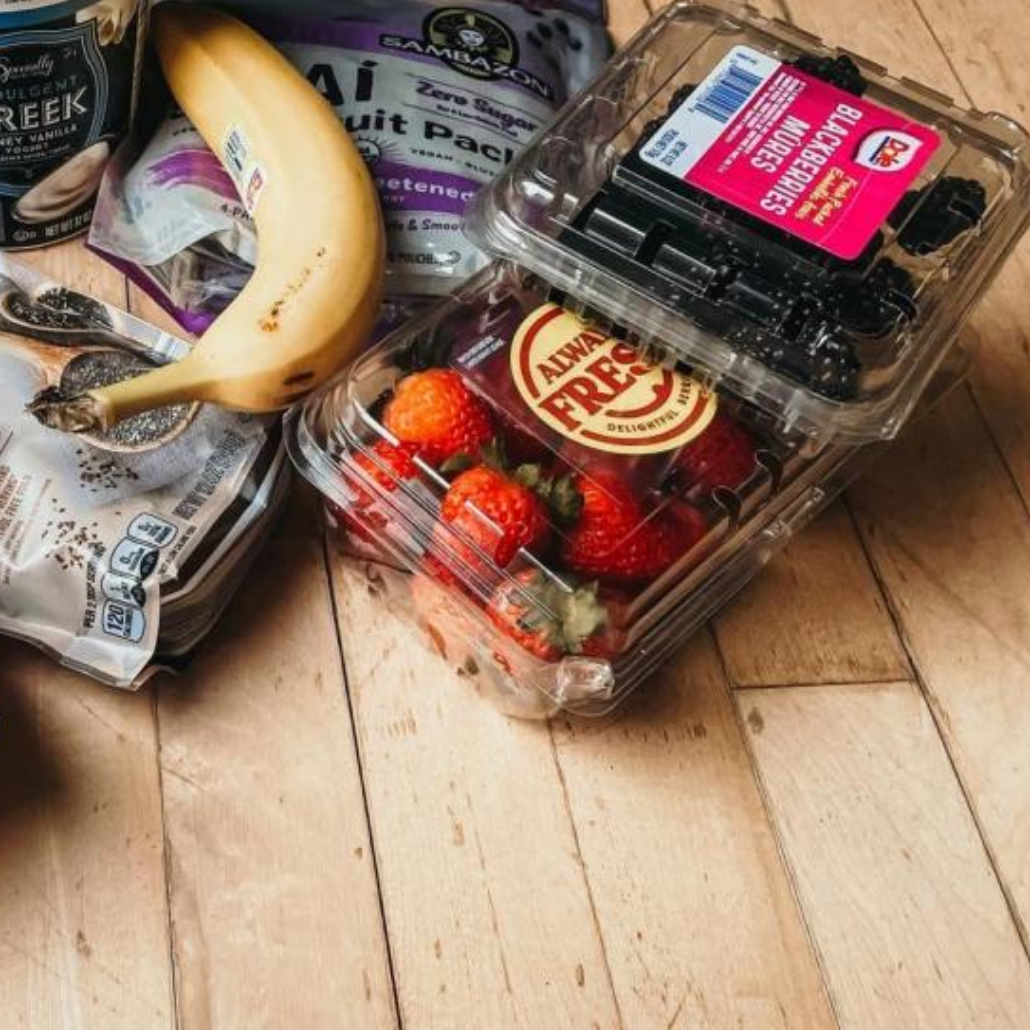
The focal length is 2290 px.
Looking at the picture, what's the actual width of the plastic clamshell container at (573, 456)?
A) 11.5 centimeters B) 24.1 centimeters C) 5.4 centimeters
A)
